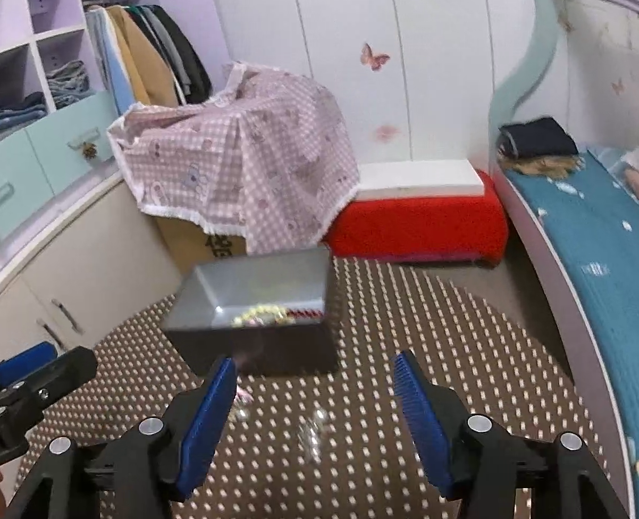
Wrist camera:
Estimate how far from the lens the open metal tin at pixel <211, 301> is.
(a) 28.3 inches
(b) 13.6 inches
(b)
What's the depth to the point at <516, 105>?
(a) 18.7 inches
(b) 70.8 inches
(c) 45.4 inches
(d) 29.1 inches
(c)
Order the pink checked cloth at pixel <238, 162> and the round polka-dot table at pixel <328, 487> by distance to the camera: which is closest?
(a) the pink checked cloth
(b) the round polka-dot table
(b)
